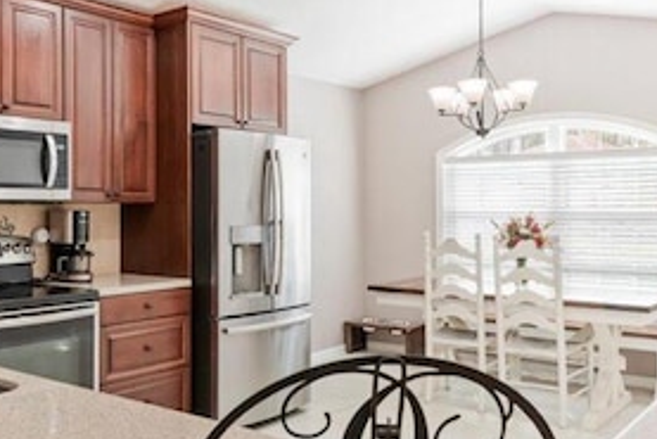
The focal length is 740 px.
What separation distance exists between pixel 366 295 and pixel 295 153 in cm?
230

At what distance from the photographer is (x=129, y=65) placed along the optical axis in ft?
13.1

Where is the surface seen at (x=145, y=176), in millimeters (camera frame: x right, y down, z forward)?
(-1043, -243, 4074)

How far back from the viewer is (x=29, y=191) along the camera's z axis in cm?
336

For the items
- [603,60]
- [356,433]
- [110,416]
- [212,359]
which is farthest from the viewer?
[603,60]

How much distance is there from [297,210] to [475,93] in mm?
1228

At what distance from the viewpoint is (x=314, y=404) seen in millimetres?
4781

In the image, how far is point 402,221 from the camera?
6301mm

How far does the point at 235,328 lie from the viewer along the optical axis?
4.04m

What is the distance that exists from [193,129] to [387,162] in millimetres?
2651

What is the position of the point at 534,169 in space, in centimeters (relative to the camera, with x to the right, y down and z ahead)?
(152, -38, 582)

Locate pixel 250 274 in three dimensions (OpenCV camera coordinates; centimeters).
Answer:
(-46, 31, 417)

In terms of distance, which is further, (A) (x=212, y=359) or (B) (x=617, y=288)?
(B) (x=617, y=288)

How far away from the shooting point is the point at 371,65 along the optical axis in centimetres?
586

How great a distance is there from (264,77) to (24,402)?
3.58 m

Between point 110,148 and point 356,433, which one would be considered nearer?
point 356,433

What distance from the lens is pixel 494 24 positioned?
566 cm

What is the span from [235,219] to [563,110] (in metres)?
2.88

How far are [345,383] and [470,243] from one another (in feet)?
5.00

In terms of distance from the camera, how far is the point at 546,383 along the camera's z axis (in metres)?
5.14

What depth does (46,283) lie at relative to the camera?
11.8 ft

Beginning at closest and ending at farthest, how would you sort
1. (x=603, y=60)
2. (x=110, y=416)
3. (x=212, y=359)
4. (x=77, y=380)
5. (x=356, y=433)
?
1. (x=356, y=433)
2. (x=110, y=416)
3. (x=77, y=380)
4. (x=212, y=359)
5. (x=603, y=60)

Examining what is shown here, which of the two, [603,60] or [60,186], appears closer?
[60,186]
